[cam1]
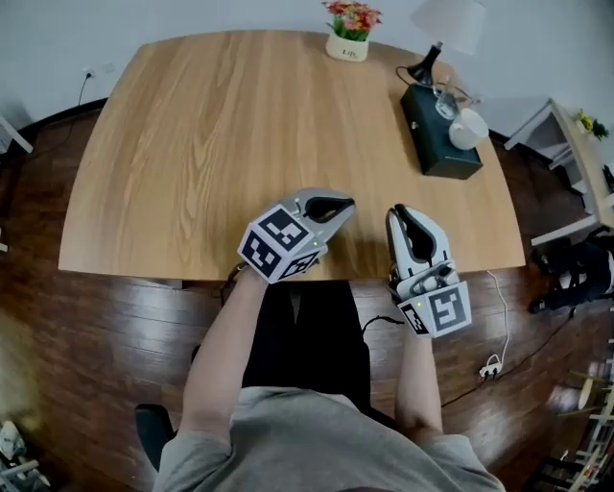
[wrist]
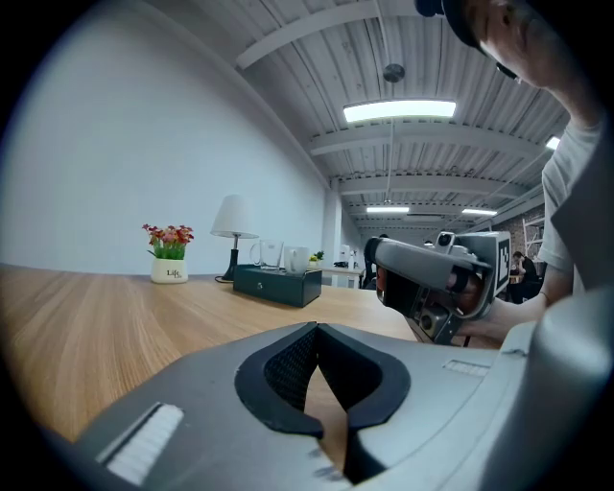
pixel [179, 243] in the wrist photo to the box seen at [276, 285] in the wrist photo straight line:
34.8 cm
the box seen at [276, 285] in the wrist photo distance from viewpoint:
35.5 cm
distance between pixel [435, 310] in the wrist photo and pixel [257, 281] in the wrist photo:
38.0 cm
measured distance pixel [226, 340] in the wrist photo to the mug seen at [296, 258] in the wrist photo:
26.2 cm
